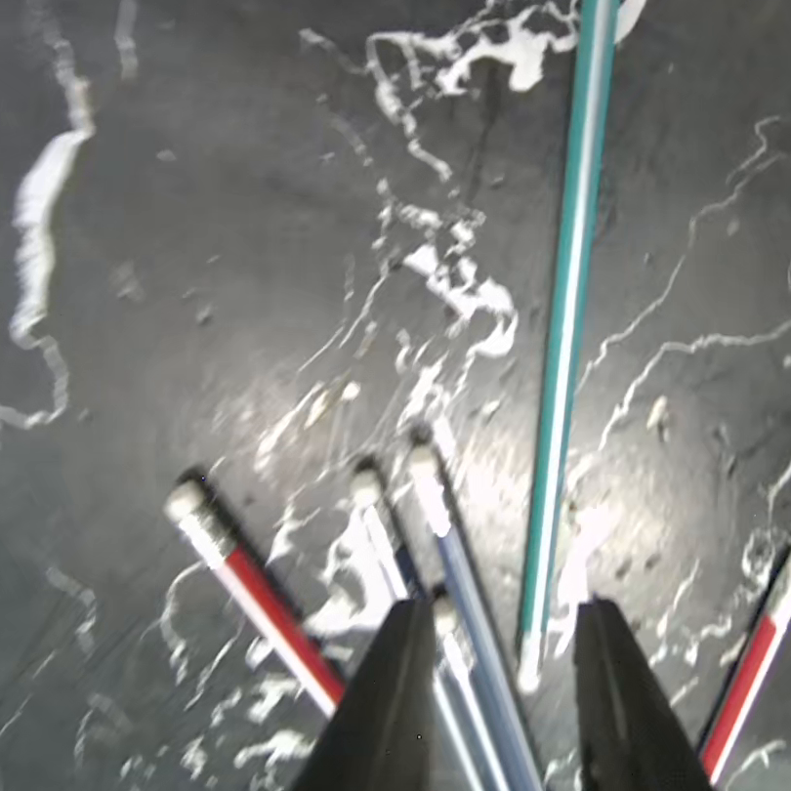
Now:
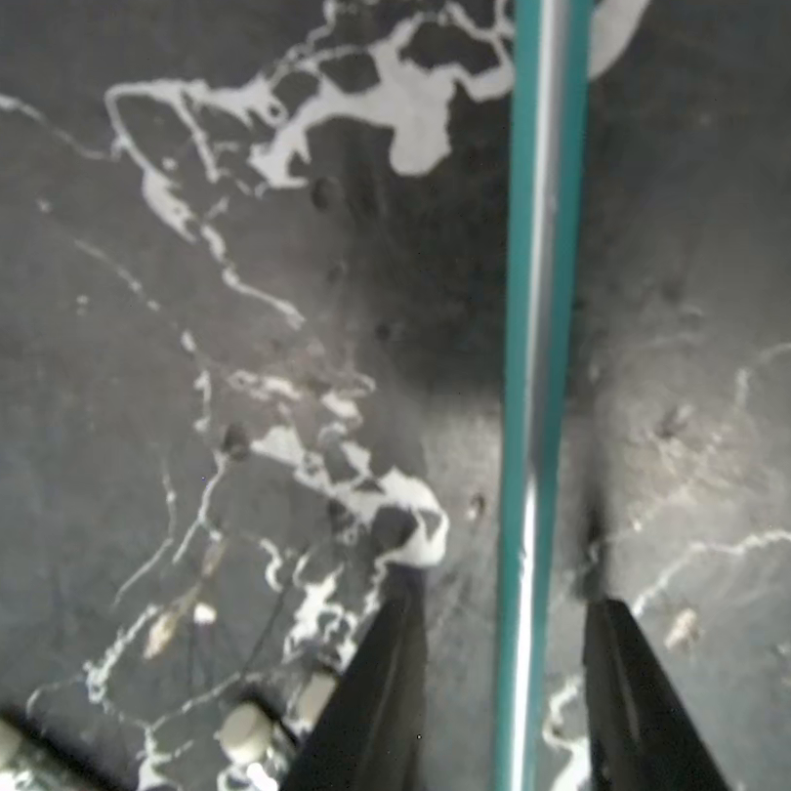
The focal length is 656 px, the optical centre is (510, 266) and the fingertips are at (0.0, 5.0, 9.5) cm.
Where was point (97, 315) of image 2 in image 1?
[333, 167]
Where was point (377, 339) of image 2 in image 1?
[491, 188]
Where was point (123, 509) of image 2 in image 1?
[317, 306]
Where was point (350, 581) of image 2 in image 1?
[449, 366]
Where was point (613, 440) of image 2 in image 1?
[617, 264]
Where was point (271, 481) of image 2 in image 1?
[413, 286]
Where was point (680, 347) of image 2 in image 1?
[656, 201]
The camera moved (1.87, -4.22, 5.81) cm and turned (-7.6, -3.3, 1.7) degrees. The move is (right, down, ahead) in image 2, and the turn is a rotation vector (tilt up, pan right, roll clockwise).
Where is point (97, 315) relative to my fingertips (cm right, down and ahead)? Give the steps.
In image 1: (333, 167)
Lens distortion: small
Without the rotation = (333, 167) rotated by (7.6, 3.3, -1.7) degrees = (364, 83)
Disparity in x = 364 - 97 = 267 px
Pixels from centre = 364 - 510 = -146 px
Depth = (focal length * move right - pixels from centre * move ahead) / disparity = (656 * 1.87 - (-146) * 5.81) / 267 = (1226.72 - (-848.26)) / 267 = 2074.98 / 267 = 7.8 cm
Right of the camera = (x - centre x) * depth / focal length = (97 - 510) * 7.8 / 656 = -4.9 cm
Down from the camera = (y - centre y) * depth / focal length = (315 - 266) * 7.8 / 656 = 0.6 cm
Offset = (right, down, depth) - fingertips = (-4.9, 0.6, 7.8) - (0.0, 5.0, 9.5) = (-4.9, -4.4, -1.7) cm
Between the fingers? no
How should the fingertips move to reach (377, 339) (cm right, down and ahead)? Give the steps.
In image 1: (491, 188)
Lens distortion: small
Without the rotation = (491, 188) rotated by (7.6, 3.3, -1.7) degrees = (525, 98)
Disparity in y = 98 - 339 = -241 px
Pixels from centre = 98 - 266 = -168 px
Depth = (focal length * move down - pixels from centre * move ahead) / disparity = (656 * (-4.22) - (-168) * 5.81) / (-241) = (-2768.32 - (-976.08)) / (-241) = -1792.24 / (-241) = 7.4 cm
Right of the camera = (x - centre x) * depth / focal length = (377 - 510) * 7.4 / 656 = -1.5 cm
Down from the camera = (y - centre y) * depth / focal length = (339 - 266) * 7.4 / 656 = 0.8 cm
Offset = (right, down, depth) - fingertips = (-1.5, 0.8, 7.4) - (0.0, 5.0, 9.5) = (-1.5, -4.2, -2.1) cm
Between the fingers? no
